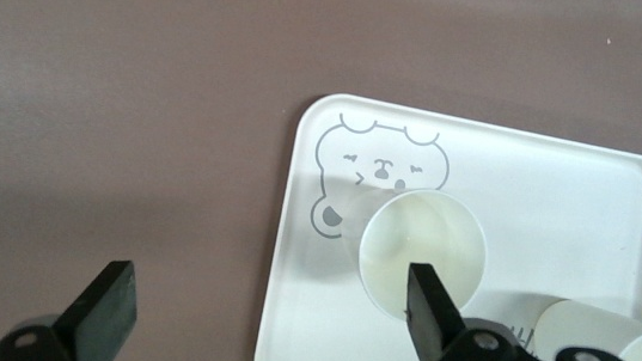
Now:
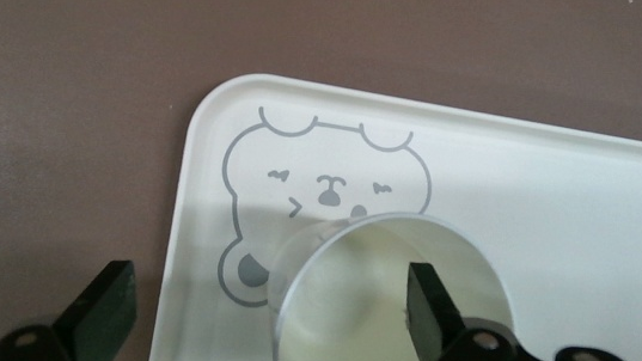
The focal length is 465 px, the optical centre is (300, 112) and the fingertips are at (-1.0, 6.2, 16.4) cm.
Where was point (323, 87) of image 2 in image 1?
[383, 104]
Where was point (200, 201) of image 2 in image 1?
[301, 172]
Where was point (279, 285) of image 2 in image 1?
[348, 226]
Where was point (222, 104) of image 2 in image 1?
[317, 112]
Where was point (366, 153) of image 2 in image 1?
[407, 146]
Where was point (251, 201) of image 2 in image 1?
[332, 173]
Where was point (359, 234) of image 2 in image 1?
[399, 201]
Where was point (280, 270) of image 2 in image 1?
[349, 217]
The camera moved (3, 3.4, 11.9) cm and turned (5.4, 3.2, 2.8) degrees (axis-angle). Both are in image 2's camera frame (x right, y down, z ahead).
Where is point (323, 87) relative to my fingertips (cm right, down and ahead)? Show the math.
In image 1: (383, 104)
Lens distortion: small
With the camera's turn undone = (383, 104) rotated by (-5.4, -3.2, -2.8) degrees = (357, 144)
Disparity in y = 144 - 87 = 57 px
Pixels from centre = 144 - 112 = 32 px
Depth = (focal length * move down - pixels from centre * move ahead) / disparity = (465 * 3.4 - 32 * 11.9) / 57 = (1581 - 380.8) / 57 = 1200.2 / 57 = 21.1 cm
Right of the camera = (x - centre x) * depth / focal length = (323 - 300) * 21.1 / 465 = 1.0 cm
Down from the camera = (y - centre y) * depth / focal length = (87 - 112) * 21.1 / 465 = -1.1 cm
From the fingertips = (right, down, depth) - fingertips = (1.0, -1.1, 21.1) - (-1.0, 6.2, 16.4) = (2.0, -7.3, 4.7) cm
Would closing now pinch that exact spot? no
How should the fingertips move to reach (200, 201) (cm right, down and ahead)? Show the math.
In image 1: (301, 172)
Lens distortion: small
With the camera's turn undone = (301, 172) rotated by (-5.4, -3.2, -2.8) degrees = (279, 218)
Disparity in x = 279 - 200 = 79 px
Pixels from centre = 279 - 300 = -21 px
Depth = (focal length * move right - pixels from centre * move ahead) / disparity = (465 * 3 - (-21) * 11.9) / 79 = (1395 - (-249.9)) / 79 = 1644.9 / 79 = 20.8 cm
Right of the camera = (x - centre x) * depth / focal length = (200 - 300) * 20.8 / 465 = -4.5 cm
Down from the camera = (y - centre y) * depth / focal length = (201 - 112) * 20.8 / 465 = 4.0 cm
From the fingertips = (right, down, depth) - fingertips = (-4.5, 4.0, 20.8) - (-1.0, 6.2, 16.4) = (-3.5, -2.2, 4.4) cm
Would closing now pinch that exact spot? no
